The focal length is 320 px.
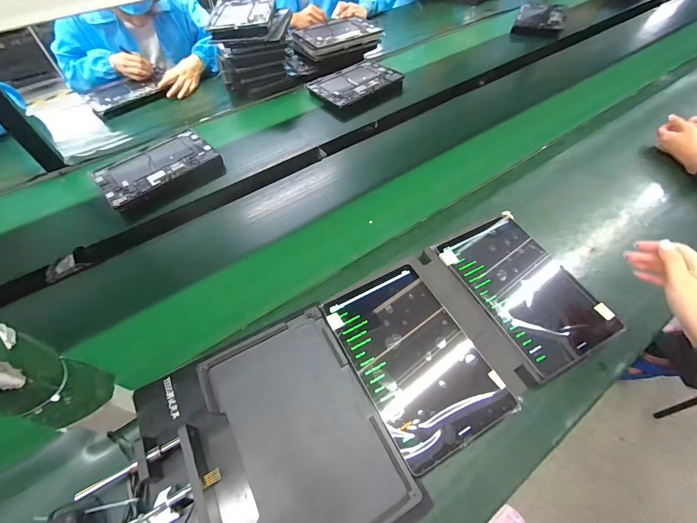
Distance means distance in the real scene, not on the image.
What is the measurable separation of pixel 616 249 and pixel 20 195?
4.162 ft

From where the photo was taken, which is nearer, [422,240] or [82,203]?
[422,240]

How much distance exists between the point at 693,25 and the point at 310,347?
68.05 inches

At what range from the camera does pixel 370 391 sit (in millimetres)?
429

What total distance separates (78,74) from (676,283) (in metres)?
1.57

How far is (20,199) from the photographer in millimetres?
726

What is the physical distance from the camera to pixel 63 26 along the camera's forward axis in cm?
98.2

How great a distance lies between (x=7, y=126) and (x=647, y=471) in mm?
1991

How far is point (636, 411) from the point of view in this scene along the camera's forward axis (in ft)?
3.82

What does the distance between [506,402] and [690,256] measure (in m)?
0.29

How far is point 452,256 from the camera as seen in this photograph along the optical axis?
549 millimetres

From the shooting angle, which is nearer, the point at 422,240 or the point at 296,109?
the point at 422,240

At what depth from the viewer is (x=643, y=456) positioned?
1.07m

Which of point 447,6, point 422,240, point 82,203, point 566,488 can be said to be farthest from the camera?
point 447,6

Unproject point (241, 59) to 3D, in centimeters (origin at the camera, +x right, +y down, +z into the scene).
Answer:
(-29.3, -55.2, 87.2)

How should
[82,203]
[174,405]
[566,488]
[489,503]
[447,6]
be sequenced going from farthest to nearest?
[447,6]
[566,488]
[82,203]
[174,405]
[489,503]

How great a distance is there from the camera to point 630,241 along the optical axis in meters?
0.61

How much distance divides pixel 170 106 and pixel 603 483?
71.39 inches

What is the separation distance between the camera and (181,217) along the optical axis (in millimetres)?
700

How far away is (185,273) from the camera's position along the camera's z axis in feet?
2.39

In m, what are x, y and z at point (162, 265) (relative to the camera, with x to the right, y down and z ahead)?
(-0.406, 0.008, 0.697)

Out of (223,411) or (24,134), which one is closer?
(223,411)

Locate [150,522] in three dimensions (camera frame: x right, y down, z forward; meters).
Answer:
(-0.222, 0.294, 0.358)
